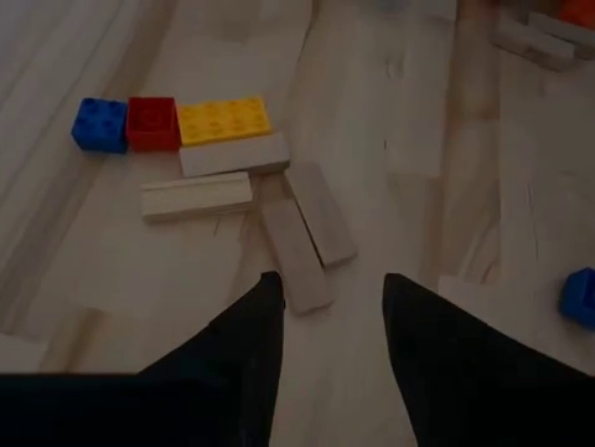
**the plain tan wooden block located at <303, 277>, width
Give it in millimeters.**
25 millimeters or so.

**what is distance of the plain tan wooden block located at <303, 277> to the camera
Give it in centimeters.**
25.6 centimeters.

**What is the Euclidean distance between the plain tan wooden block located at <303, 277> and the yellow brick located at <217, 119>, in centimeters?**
Close to 13.0 centimeters.

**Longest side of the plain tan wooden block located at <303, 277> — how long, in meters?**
Estimated 0.075 meters.

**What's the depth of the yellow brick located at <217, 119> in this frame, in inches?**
11.4 inches.

